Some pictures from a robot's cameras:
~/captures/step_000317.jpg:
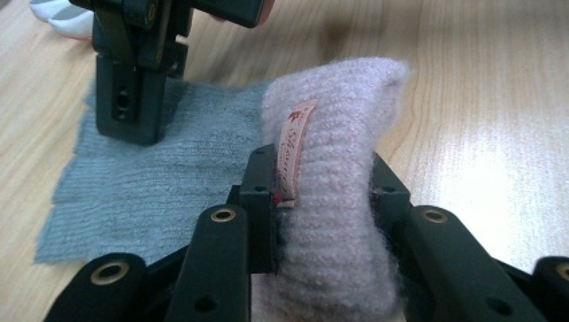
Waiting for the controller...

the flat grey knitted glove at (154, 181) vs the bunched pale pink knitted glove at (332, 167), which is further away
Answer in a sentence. The flat grey knitted glove lies farther out.
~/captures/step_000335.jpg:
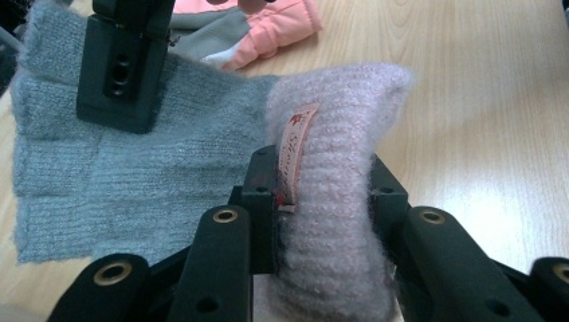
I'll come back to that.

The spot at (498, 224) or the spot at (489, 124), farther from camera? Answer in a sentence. The farther one is the spot at (489, 124).
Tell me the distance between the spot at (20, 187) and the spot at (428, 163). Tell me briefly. Roughly 227 millimetres in a straight line.
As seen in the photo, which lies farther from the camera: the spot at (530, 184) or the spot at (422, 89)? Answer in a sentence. It would be the spot at (422, 89).
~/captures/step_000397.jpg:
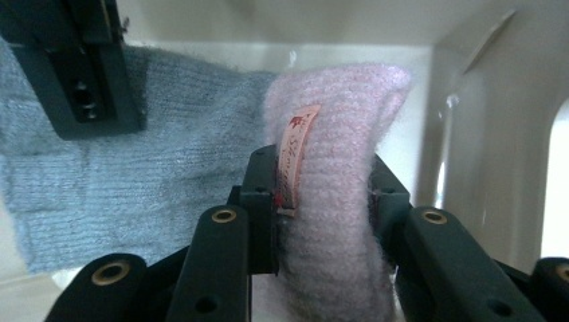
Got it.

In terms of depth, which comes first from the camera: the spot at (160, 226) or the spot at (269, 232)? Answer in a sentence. The spot at (269, 232) is in front.
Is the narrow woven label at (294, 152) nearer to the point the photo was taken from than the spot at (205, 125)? Yes.
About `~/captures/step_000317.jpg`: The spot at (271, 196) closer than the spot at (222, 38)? Yes.
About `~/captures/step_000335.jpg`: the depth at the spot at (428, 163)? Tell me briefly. 205 millimetres or so.
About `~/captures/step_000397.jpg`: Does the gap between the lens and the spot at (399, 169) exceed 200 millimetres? No.
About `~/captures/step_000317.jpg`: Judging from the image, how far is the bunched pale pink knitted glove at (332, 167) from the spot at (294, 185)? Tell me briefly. Around 13 millimetres.
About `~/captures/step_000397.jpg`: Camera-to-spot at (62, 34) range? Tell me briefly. Roughly 60 millimetres from the viewpoint.
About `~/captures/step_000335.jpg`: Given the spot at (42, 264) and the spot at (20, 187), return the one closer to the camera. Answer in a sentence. That's the spot at (20, 187).
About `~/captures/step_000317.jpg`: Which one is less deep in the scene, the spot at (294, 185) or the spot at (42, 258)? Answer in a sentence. The spot at (294, 185) is nearer.
